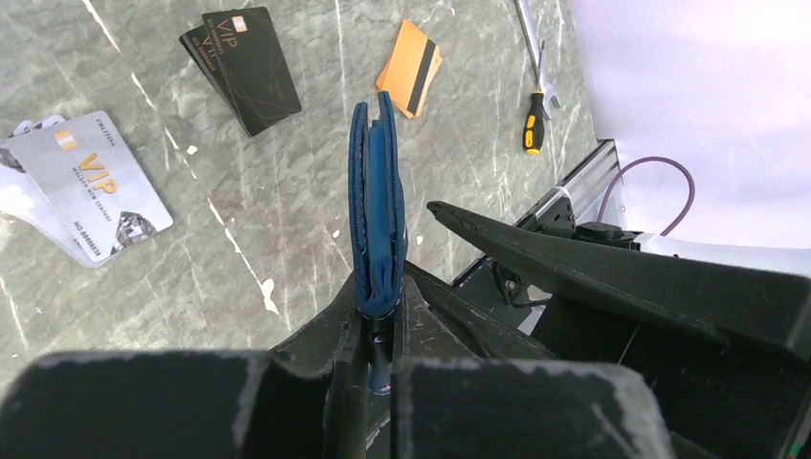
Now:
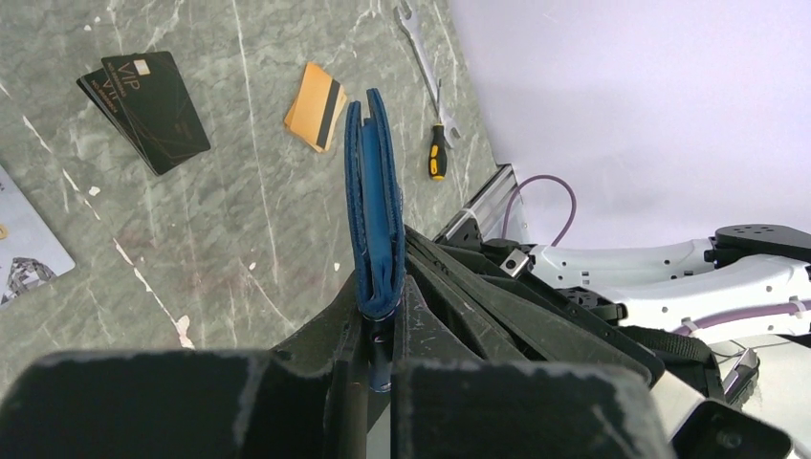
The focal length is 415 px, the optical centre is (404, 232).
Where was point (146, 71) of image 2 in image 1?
[243, 28]
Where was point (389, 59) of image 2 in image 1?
[489, 18]
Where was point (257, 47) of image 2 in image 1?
[352, 3]
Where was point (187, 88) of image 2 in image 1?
[282, 46]
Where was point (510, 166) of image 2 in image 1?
[612, 143]
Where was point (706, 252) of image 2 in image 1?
out of view
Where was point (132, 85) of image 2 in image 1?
[229, 43]
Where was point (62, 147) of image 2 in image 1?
[165, 105]
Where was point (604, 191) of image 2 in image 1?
[728, 176]
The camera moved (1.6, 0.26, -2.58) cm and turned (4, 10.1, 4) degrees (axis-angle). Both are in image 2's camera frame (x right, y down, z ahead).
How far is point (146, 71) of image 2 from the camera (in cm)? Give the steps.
In image 1: (243, 28)
Lens distortion: small
Corrected for the turn = (243, 28) rotated by (-4, -10.1, -4) degrees = (144, 61)
Parallax in y = 61 - 71 = -10 px
Pixels from centre = 61 - 232 = -171 px
Depth = (focal length * move down - pixels from centre * move ahead) / parallax = (415 * 0.26 - (-171) * (-2.58)) / (-10) = (107.9 - 441.18) / (-10) = -333.28 / (-10) = 33.3 cm
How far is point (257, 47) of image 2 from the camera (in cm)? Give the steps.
In image 1: (352, 3)
Lens distortion: small
Corrected for the turn = (352, 3) rotated by (-4, -10.1, -4) degrees = (263, 38)
Parallax in y = 38 - 47 = -9 px, too small to triangulate
Estimated depth: about 41.3 cm
